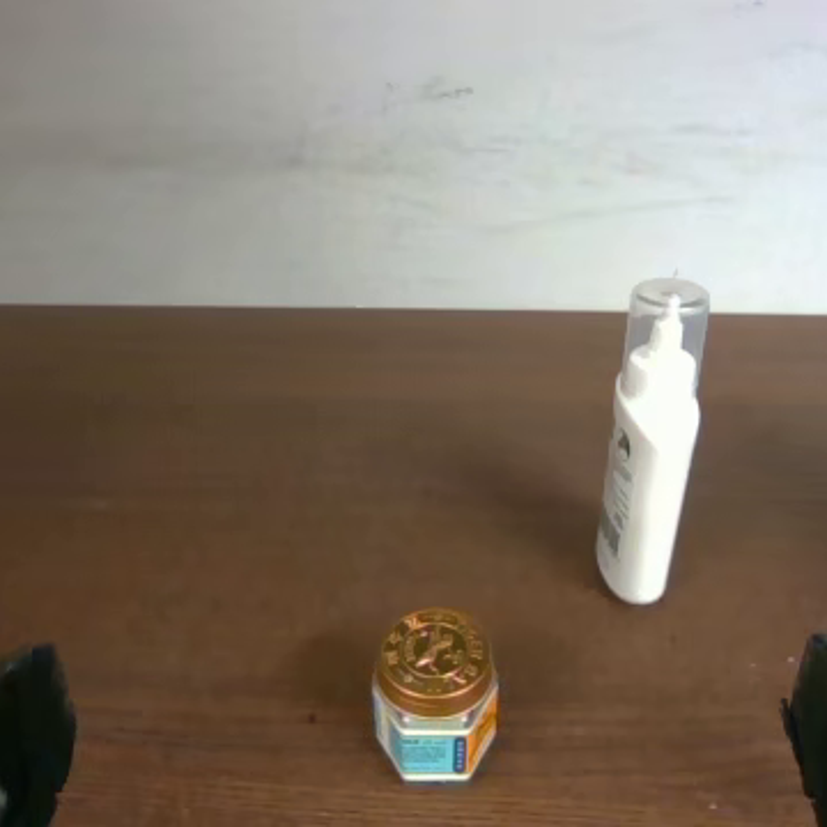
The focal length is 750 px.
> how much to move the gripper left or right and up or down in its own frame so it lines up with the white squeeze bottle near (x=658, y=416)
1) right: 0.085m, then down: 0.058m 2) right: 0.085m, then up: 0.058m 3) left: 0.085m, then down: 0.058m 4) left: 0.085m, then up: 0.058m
1) right: 0.085m, then down: 0.058m
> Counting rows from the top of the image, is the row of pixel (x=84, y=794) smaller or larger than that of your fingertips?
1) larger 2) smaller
1) larger
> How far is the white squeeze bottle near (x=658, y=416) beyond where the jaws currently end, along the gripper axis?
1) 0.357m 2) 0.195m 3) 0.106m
2) 0.195m
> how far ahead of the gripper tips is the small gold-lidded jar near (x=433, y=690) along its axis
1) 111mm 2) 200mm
1) 111mm
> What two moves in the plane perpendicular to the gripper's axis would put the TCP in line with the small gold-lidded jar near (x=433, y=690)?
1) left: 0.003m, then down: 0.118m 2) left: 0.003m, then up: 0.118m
1) left: 0.003m, then down: 0.118m
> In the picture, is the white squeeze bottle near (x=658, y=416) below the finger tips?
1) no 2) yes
1) no
